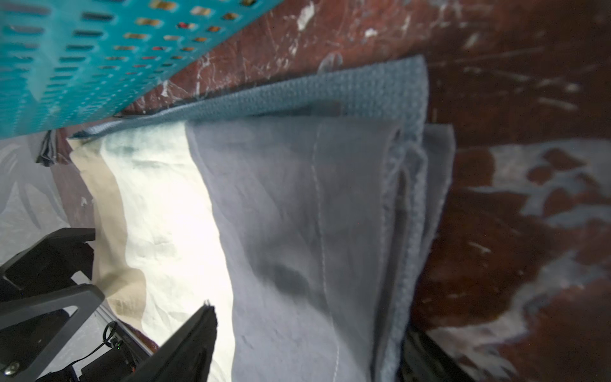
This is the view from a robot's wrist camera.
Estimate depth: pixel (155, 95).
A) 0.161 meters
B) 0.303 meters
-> A
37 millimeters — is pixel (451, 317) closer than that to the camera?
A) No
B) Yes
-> A
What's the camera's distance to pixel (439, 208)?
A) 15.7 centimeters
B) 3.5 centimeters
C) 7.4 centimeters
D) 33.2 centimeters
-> C
